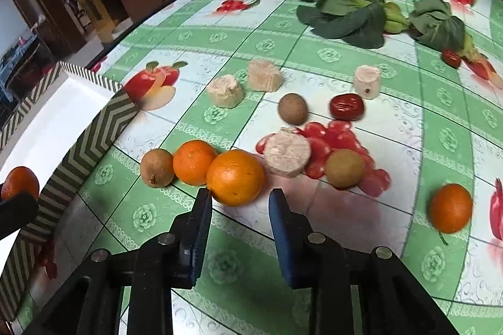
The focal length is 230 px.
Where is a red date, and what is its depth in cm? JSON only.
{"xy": [347, 107], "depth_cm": 14.2}
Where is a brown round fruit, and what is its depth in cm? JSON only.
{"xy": [156, 166], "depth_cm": 14.2}
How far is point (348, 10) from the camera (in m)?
0.202
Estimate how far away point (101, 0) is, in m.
1.408
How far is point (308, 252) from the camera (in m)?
0.071
